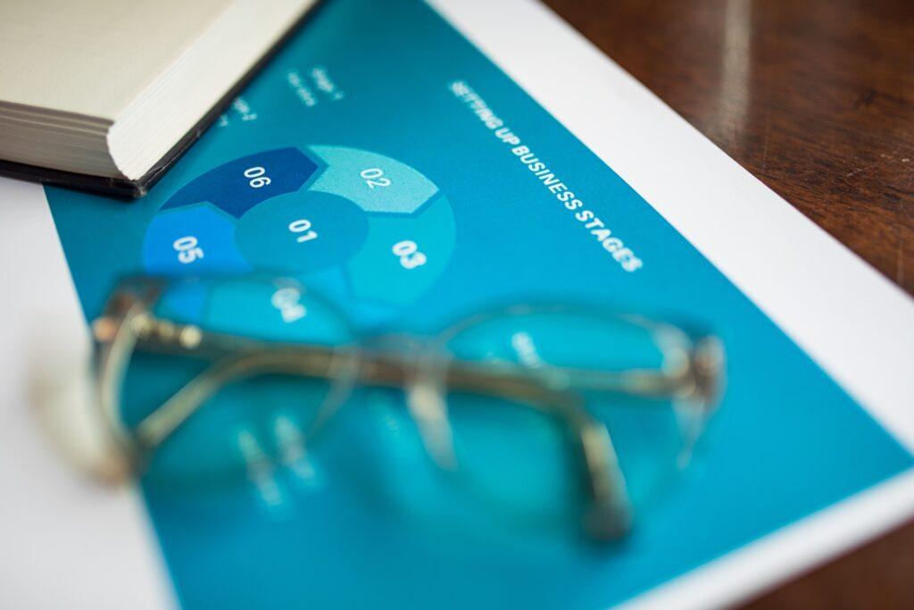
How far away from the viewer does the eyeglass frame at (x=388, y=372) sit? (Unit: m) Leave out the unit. 0.30
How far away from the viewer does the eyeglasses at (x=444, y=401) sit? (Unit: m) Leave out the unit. 0.30
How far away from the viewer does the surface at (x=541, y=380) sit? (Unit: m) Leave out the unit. 0.30
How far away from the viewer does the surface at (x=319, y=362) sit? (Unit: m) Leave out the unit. 0.31
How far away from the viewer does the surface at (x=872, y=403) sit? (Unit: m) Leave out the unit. 0.29
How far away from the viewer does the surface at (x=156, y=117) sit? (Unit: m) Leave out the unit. 0.36
